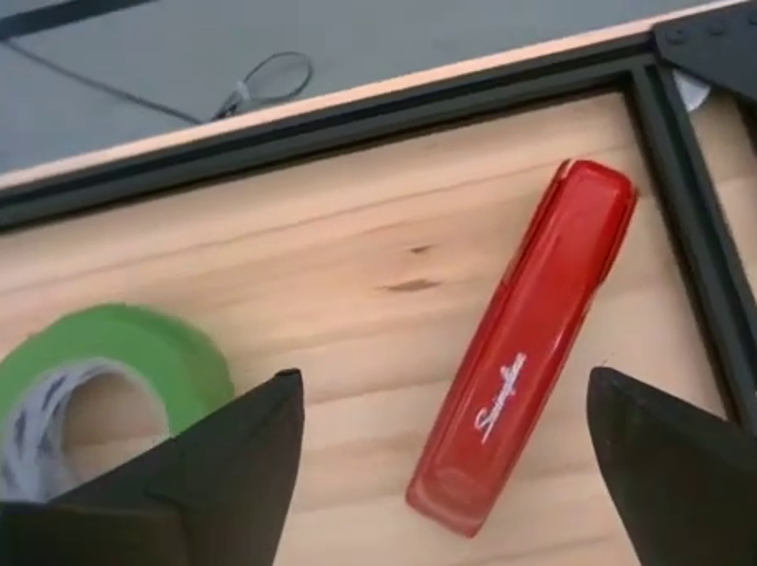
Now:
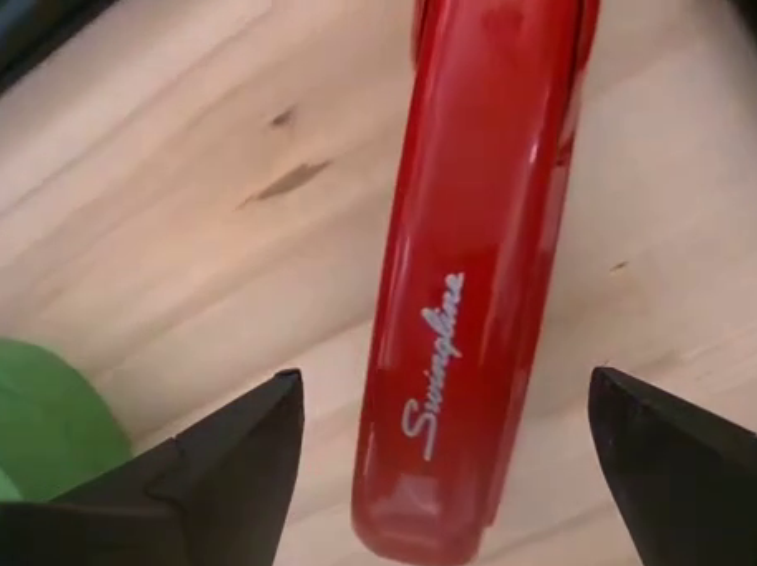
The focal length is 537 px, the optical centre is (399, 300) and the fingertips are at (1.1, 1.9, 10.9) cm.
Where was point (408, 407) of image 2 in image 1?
[480, 413]
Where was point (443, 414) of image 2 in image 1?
[497, 422]
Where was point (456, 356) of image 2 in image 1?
[512, 394]
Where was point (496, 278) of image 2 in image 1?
[542, 364]
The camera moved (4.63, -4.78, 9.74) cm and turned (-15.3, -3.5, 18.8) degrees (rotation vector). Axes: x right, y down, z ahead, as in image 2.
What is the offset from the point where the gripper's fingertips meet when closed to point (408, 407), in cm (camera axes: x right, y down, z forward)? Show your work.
Match in image 1: (480, 413)
Lens distortion: small
Without the rotation = (480, 413) rotated by (15.3, 3.5, -18.8) degrees = (521, 234)
Parallax in y = 234 - 407 = -173 px
Pixels from centre = 234 - 300 = -66 px
Depth = (focal length × move down - pixels from centre × move ahead) / parallax = (537 × (-4.78) - (-66) × 9.74) / (-173) = (-2566.86 - (-642.84)) / (-173) = -1924.02 / (-173) = 11.1 cm
Right of the camera = (x - centre x) × depth / focal length = (408 - 399) × 11.1 / 537 = 0.2 cm
Down from the camera = (y - centre y) × depth / focal length = (407 - 300) × 11.1 / 537 = 2.2 cm
Offset = (right, down, depth) - fingertips = (0.2, 2.2, 11.1) - (1.1, 1.9, 10.9) = (-0.9, 0.3, 0.2) cm
Is that point where the fingertips would close? yes
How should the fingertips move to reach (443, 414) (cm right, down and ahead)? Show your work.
Match in image 1: (497, 422)
Lens distortion: small
Without the rotation = (497, 422) rotated by (15.3, 3.5, -18.8) degrees = (540, 237)
Parallax in y = 237 - 414 = -177 px
Pixels from centre = 237 - 300 = -63 px
Depth = (focal length × move down - pixels from centre × move ahead) / parallax = (537 × (-4.78) - (-63) × 9.74) / (-177) = (-2566.86 - (-613.62)) / (-177) = -1953.24 / (-177) = 11.0 cm
Right of the camera = (x - centre x) × depth / focal length = (443 - 399) × 11.0 / 537 = 0.9 cm
Down from the camera = (y - centre y) × depth / focal length = (414 - 300) × 11.0 / 537 = 2.3 cm
Offset = (right, down, depth) - fingertips = (0.9, 2.3, 11.0) - (1.1, 1.9, 10.9) = (-0.2, 0.4, 0.1) cm
Is that point where the fingertips would close? yes
